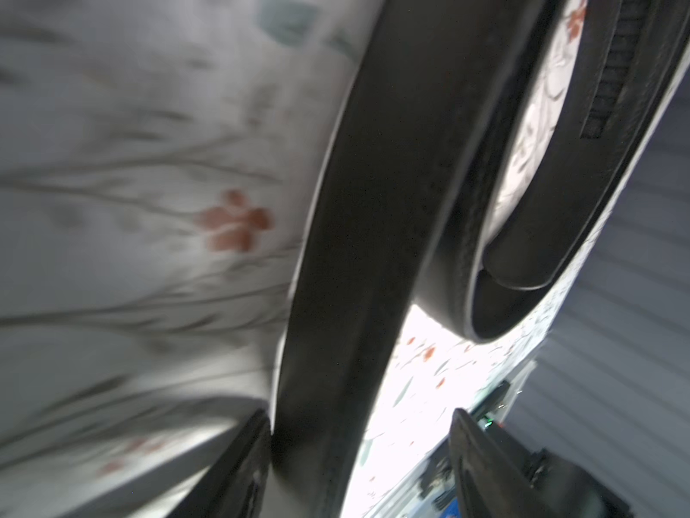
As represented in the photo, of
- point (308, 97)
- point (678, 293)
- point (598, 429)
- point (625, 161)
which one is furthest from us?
point (598, 429)

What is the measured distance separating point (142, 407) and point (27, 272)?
37mm

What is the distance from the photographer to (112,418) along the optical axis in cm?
6.5

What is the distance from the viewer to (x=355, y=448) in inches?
2.94

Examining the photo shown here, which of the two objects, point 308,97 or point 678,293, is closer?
point 308,97

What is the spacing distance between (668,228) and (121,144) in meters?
0.629

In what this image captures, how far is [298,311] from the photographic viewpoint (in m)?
0.079

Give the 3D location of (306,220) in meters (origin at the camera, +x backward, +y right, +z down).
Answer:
(-0.075, -0.010, -0.009)

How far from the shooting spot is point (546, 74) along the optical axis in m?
0.124

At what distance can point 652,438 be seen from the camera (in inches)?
17.65

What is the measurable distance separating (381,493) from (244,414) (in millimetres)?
201

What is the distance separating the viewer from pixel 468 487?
79 millimetres

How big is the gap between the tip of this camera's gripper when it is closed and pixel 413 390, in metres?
0.097

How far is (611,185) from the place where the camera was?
14.8cm

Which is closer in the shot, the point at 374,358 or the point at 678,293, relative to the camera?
the point at 374,358

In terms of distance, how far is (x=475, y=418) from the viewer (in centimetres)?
36.2

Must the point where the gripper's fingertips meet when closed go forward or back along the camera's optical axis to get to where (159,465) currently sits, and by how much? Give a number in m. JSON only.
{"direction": "back", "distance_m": 0.017}

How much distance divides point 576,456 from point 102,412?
0.766 m

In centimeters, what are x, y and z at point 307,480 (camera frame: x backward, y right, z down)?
(-8.4, -1.1, 5.9)

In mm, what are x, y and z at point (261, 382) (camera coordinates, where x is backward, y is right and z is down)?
(-89, -25, 35)

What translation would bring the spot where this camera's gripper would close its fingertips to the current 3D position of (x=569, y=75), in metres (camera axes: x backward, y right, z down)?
(-0.045, 0.108, -0.137)

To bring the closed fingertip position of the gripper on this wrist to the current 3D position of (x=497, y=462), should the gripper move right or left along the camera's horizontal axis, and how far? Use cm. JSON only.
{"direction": "right", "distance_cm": 3.3}

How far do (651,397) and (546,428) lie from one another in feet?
0.638

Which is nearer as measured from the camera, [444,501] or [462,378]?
[462,378]

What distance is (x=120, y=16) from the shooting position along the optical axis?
4.2cm

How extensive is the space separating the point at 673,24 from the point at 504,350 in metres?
0.284

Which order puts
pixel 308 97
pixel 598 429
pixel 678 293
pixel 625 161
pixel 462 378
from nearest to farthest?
pixel 308 97, pixel 625 161, pixel 462 378, pixel 678 293, pixel 598 429
